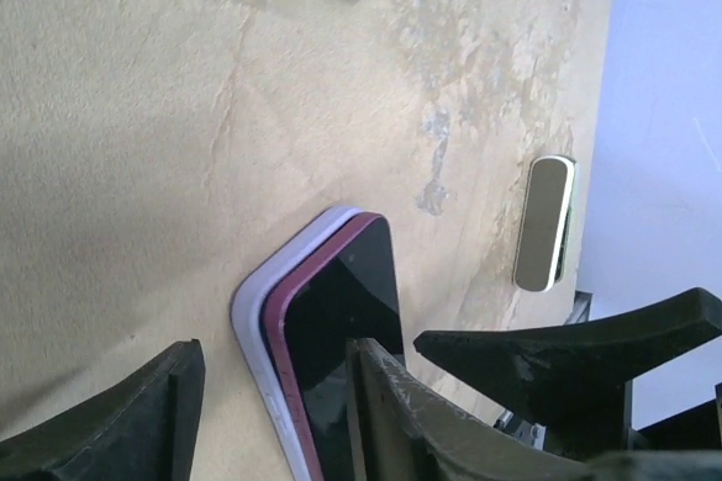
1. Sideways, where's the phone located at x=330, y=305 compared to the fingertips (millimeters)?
17 mm right.
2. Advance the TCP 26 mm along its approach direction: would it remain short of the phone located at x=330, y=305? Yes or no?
Yes.
